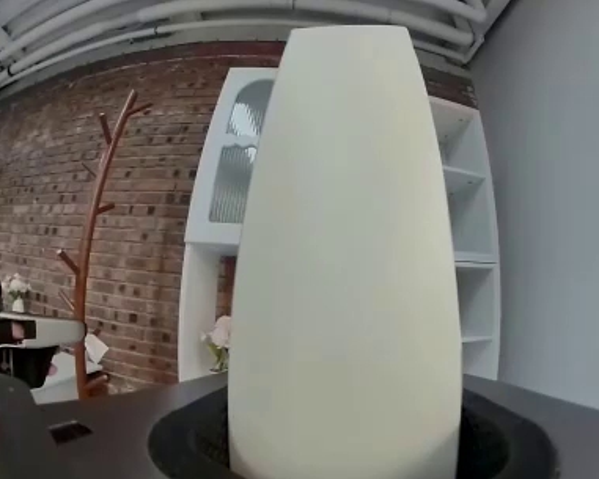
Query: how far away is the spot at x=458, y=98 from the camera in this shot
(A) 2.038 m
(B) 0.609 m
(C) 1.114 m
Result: (C)
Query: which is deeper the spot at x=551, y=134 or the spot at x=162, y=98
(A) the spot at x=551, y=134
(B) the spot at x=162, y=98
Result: (B)
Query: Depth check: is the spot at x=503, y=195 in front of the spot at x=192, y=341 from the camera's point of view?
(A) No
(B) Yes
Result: (A)
